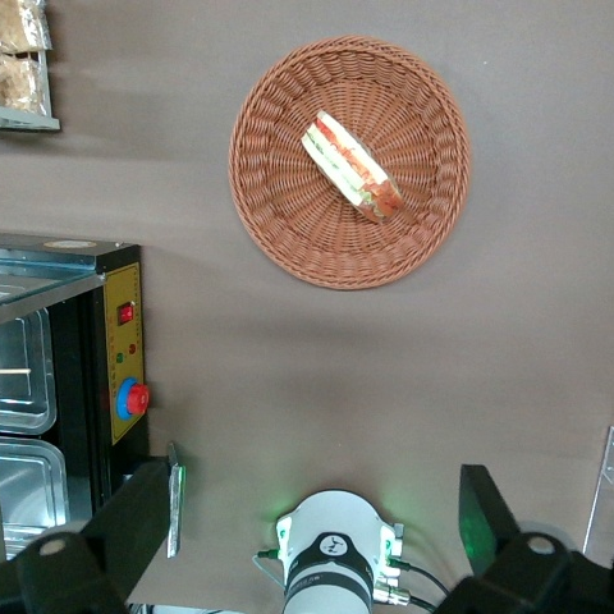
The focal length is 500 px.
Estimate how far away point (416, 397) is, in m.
0.732
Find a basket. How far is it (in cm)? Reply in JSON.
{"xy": [370, 83], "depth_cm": 61.2}
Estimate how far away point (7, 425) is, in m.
0.638
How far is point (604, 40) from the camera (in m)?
0.602
